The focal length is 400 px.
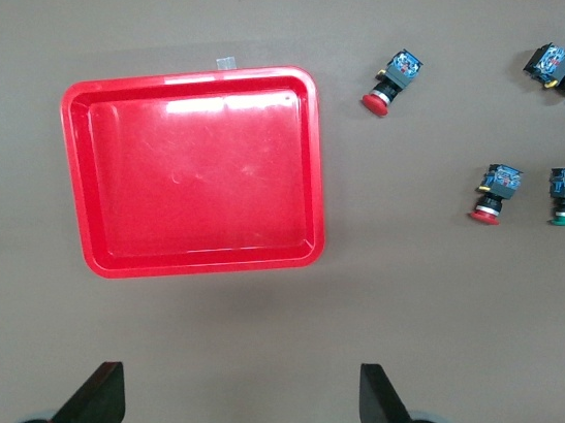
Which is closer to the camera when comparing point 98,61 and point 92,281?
point 98,61

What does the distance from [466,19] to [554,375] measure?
1.766ft

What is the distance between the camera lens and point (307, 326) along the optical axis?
0.59 meters

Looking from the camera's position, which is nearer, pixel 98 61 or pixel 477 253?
pixel 98 61

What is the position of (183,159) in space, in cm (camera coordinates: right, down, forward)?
(-13.6, -7.1, 54.5)

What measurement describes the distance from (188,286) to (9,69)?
1.237ft

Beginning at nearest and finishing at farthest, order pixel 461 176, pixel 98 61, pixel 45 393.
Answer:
pixel 98 61 → pixel 461 176 → pixel 45 393

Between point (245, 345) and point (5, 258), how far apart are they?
37.1 centimetres

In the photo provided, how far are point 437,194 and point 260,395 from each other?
399 mm

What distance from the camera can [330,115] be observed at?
0.54 m

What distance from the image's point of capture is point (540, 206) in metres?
0.57

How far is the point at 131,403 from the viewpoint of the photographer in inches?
23.81

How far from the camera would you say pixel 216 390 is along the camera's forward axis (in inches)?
23.81

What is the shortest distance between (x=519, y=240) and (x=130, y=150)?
22.10 inches

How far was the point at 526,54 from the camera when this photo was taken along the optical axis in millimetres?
537

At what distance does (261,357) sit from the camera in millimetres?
597

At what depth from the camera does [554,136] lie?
0.56m

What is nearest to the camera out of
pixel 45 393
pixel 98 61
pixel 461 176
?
pixel 98 61

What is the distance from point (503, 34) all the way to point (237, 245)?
45.0 centimetres

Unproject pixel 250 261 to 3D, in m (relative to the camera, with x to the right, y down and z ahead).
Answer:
(-0.044, 0.069, 0.547)

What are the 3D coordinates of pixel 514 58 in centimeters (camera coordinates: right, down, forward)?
(30.5, -20.2, 53.8)

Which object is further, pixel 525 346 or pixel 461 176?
pixel 525 346

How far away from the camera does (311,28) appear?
1.715 feet
